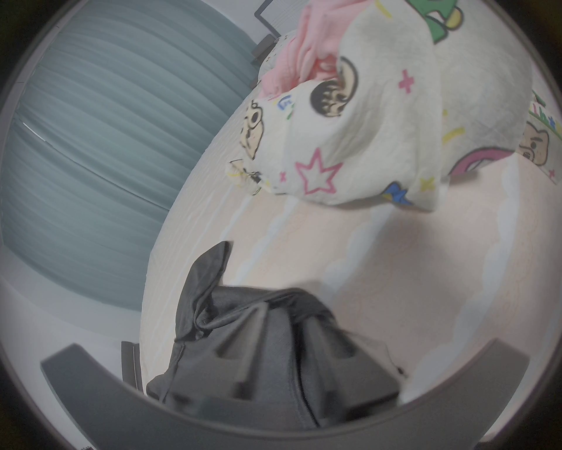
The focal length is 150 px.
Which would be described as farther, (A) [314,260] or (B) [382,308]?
(A) [314,260]

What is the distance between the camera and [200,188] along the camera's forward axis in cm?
43.1

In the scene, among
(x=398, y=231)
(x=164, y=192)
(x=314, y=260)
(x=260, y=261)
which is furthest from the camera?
(x=164, y=192)

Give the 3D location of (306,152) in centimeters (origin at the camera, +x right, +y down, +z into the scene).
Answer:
(1.2, -3.3, 6.5)

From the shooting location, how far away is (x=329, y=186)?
0.072 meters

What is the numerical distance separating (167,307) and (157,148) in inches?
50.24

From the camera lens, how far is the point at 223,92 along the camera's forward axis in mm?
971

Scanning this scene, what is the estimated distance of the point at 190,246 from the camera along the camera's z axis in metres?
0.283

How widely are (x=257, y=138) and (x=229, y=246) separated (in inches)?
5.18

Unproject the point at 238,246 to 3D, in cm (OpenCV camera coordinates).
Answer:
(-5.0, 2.5, 17.2)

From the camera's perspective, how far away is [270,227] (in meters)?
0.149

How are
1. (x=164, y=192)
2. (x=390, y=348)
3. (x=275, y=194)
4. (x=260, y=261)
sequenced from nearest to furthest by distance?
(x=390, y=348) < (x=260, y=261) < (x=275, y=194) < (x=164, y=192)

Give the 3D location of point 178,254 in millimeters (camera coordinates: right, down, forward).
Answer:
(-259, 74, 334)

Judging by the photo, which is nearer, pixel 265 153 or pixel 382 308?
pixel 382 308

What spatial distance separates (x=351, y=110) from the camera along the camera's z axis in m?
0.045

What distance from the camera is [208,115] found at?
39.95 inches

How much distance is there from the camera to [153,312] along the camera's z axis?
1.200 feet

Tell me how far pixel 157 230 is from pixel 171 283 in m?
1.324

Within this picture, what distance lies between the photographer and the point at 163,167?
3.362 ft

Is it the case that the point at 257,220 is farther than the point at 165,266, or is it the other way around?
the point at 165,266

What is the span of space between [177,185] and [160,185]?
15.5 centimetres

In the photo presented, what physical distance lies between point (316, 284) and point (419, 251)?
0.066 meters
